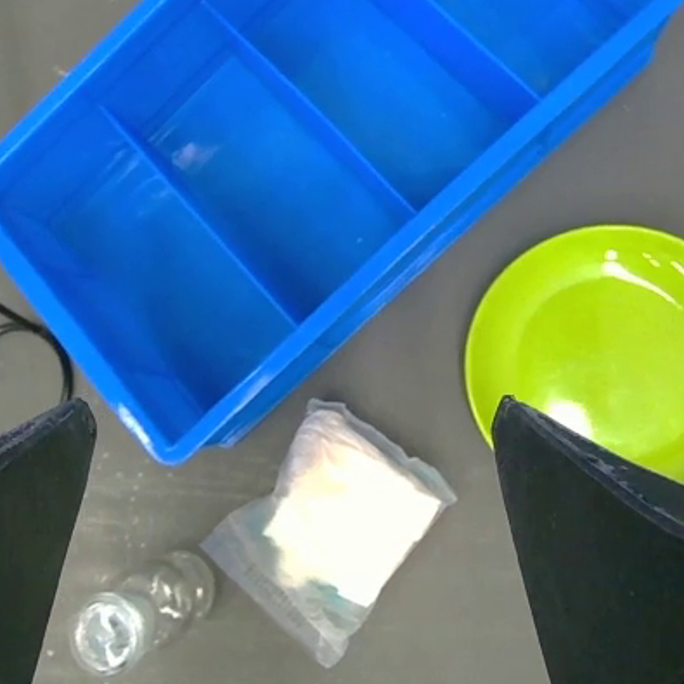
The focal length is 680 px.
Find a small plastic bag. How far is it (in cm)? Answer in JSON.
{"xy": [316, 549], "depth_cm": 36.5}
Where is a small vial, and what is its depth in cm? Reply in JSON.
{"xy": [134, 619], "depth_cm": 31.2}
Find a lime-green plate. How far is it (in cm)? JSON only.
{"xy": [615, 326], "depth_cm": 36.3}
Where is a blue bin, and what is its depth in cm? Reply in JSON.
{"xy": [354, 70], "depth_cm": 41.3}
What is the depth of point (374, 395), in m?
0.391
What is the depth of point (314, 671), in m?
0.380
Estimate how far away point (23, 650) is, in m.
0.112
